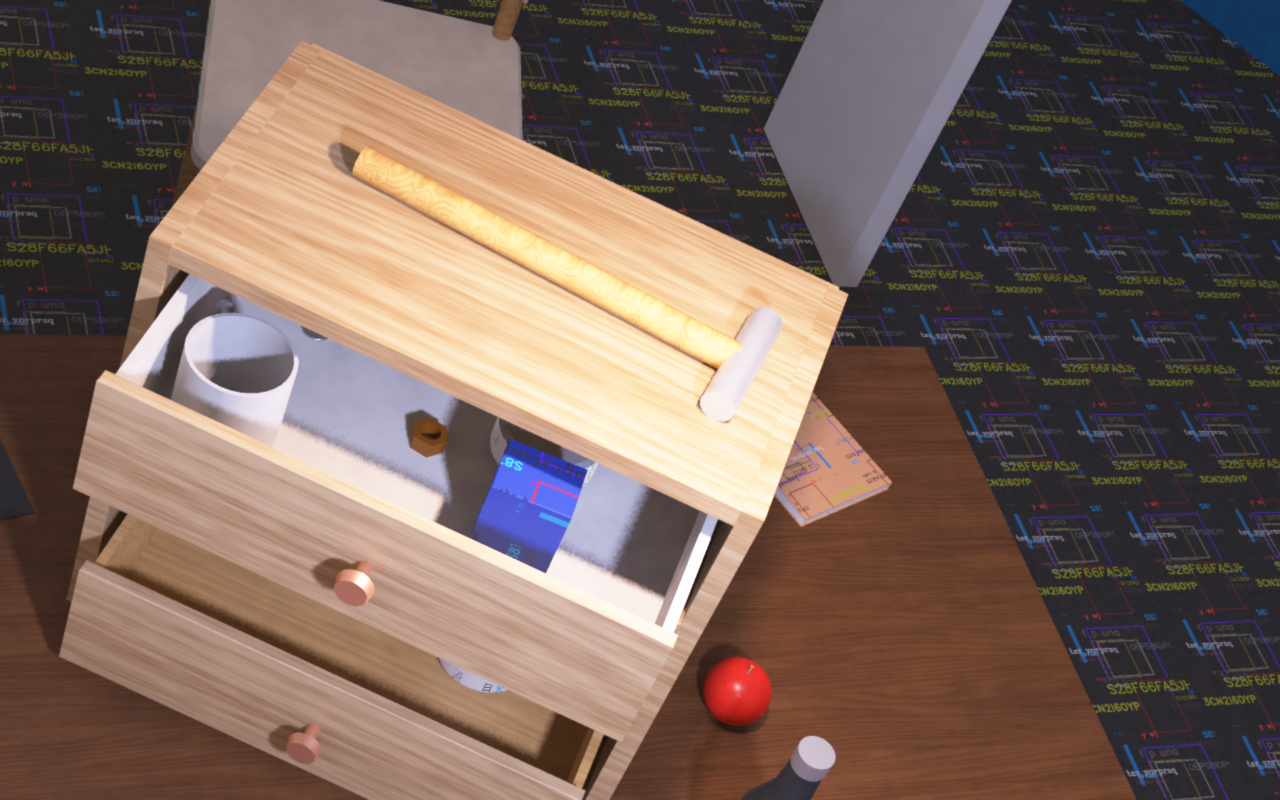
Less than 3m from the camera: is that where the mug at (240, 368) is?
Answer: Yes
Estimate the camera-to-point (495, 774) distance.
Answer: 1.76m
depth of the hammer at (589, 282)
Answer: 1.68m
